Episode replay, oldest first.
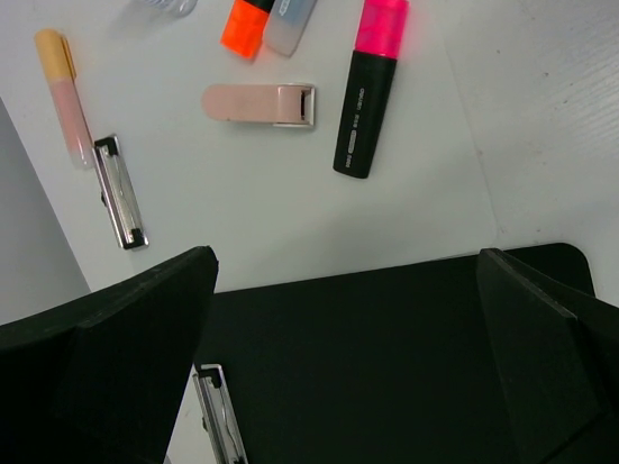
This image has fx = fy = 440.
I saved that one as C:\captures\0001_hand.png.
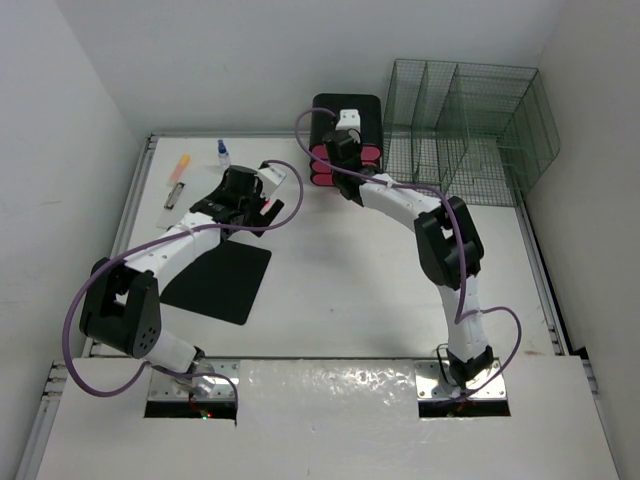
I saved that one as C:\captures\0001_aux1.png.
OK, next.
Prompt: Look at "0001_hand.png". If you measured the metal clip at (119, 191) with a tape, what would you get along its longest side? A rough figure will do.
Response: Around 9 centimetres

